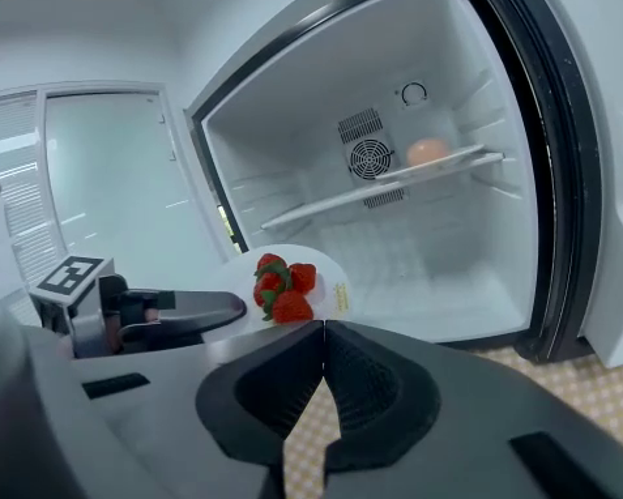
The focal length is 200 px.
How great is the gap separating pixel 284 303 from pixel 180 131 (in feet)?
5.920

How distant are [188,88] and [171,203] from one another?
1.025 m

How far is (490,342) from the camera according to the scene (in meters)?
0.200

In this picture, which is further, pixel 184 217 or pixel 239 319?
pixel 184 217

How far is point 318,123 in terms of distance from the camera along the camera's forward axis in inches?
14.64

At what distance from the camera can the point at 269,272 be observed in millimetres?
185

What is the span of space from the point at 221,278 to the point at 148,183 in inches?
57.45

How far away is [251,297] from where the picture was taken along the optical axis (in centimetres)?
19.4

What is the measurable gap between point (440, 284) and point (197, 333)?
37.1 centimetres

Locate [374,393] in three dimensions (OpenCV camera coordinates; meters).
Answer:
(0.024, 0.059, 0.070)

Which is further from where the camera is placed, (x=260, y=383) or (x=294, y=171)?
(x=294, y=171)

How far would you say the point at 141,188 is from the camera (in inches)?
42.66

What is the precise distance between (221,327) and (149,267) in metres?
1.349

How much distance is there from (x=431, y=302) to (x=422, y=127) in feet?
1.021

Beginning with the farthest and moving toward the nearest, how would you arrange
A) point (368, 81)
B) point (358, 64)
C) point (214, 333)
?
1. point (368, 81)
2. point (358, 64)
3. point (214, 333)

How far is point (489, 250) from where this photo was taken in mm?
269

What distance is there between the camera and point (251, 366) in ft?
0.220

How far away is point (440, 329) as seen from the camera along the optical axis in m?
0.247

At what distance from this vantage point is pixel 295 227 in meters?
0.412

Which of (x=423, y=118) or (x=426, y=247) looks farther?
(x=426, y=247)

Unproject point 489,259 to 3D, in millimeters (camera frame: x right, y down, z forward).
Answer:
(311, 25, 275)

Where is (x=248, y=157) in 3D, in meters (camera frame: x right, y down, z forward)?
(-0.114, -0.162, 0.323)

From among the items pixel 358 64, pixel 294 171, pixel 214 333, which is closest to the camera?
pixel 214 333
